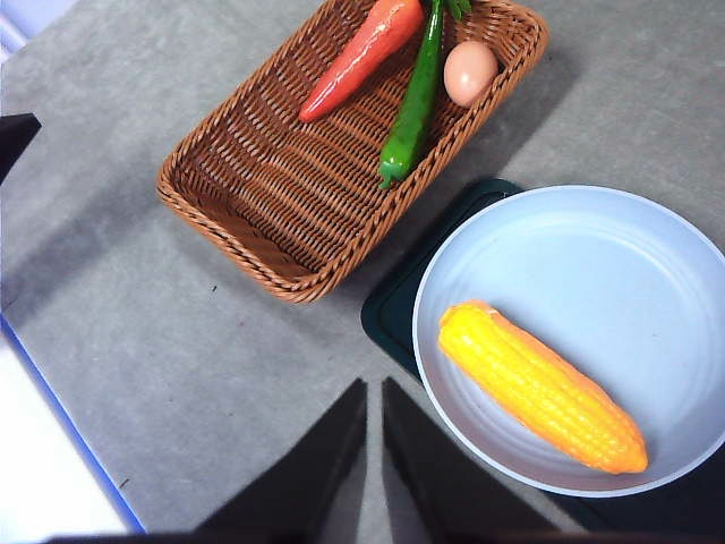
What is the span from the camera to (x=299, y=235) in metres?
0.417

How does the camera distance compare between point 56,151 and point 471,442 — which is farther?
point 56,151

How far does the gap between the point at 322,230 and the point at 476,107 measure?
15.0 centimetres

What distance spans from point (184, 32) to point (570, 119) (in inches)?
17.32

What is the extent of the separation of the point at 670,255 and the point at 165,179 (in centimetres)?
37.2

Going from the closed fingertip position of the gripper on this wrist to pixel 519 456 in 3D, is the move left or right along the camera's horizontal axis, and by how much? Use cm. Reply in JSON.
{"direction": "right", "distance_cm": 8.8}

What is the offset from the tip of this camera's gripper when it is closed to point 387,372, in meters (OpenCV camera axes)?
(0.011, 0.043, 0.241)

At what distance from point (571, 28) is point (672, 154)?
0.153 m

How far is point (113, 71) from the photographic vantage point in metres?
0.588

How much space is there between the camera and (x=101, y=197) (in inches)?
19.98

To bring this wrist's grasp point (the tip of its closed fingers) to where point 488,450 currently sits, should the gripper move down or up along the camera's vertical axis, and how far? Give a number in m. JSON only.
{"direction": "down", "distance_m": 0.078}

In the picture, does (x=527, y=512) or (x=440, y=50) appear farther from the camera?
(x=440, y=50)

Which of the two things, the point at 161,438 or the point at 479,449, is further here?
the point at 161,438

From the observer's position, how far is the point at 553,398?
0.950 ft

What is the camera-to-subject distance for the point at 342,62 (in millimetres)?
430

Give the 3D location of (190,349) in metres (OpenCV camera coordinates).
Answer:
(-0.145, 0.064, 0.411)

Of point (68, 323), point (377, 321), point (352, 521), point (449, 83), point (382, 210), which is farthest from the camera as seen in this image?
point (68, 323)

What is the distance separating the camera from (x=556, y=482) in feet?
0.956

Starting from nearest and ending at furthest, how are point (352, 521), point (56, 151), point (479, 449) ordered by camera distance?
point (352, 521) → point (479, 449) → point (56, 151)

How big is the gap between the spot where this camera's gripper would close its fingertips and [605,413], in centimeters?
21.1

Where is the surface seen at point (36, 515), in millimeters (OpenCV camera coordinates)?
(-251, 184, 381)

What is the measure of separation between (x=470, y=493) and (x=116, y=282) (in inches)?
17.94

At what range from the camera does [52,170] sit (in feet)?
1.781

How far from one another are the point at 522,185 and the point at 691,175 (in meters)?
0.116

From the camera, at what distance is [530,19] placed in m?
0.384

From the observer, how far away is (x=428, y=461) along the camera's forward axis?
0.081m

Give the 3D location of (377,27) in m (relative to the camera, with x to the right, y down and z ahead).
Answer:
(0.005, -0.197, 0.416)
